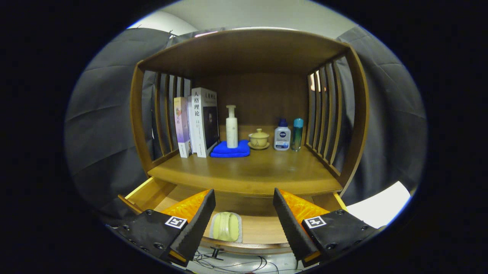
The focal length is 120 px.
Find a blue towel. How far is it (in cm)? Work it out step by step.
Pixel: (221, 152)
Endpoints: (212, 150), (249, 147)
Span in pixels = √((249 - 212)² + (150 - 147)²) = 37 px
Physical span ≈ 12.8 cm
Depth = focal length · physical span / span in pixels = 120 · 12.8 / 37 = 41.5 cm
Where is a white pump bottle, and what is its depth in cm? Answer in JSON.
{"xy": [231, 121], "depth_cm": 45.1}
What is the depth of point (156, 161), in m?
0.33
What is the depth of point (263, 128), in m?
0.55
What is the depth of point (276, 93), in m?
0.49
